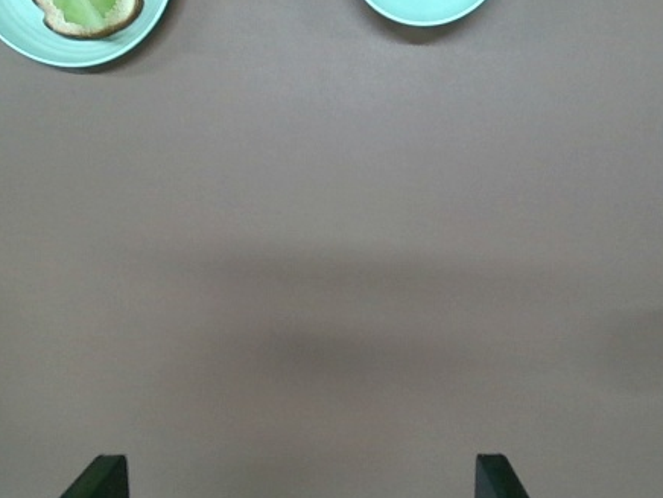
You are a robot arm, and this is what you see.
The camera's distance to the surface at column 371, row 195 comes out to 22 inches.
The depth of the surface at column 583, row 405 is 23 inches.
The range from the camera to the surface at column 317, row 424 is 24 inches.
